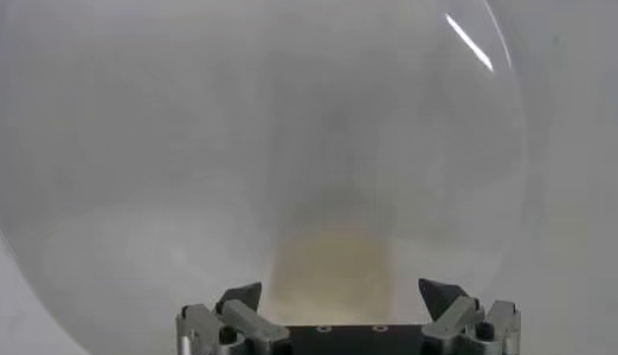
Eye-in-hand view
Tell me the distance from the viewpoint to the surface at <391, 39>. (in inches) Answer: About 10.0 inches.
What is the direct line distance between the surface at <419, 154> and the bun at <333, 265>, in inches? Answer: About 3.7 inches.
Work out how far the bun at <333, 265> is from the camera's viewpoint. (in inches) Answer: About 10.1 inches.
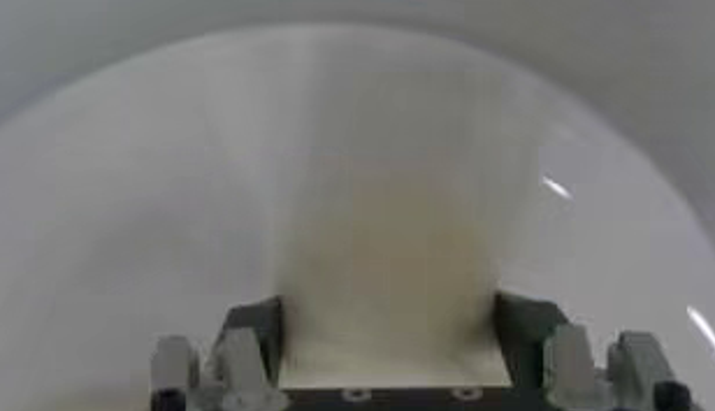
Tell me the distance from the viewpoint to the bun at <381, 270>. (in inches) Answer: About 9.9 inches.
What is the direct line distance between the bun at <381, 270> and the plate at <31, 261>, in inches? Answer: About 4.2 inches.
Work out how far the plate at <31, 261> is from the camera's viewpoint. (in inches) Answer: About 9.0 inches.
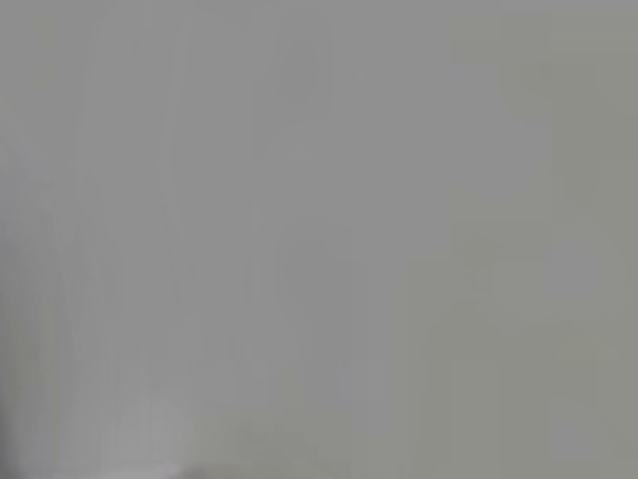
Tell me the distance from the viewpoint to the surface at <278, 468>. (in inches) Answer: About 29.3 inches.
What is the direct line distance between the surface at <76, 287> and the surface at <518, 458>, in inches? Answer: About 13.8 inches.
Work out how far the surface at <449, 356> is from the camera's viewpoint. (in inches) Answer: About 27.8 inches.
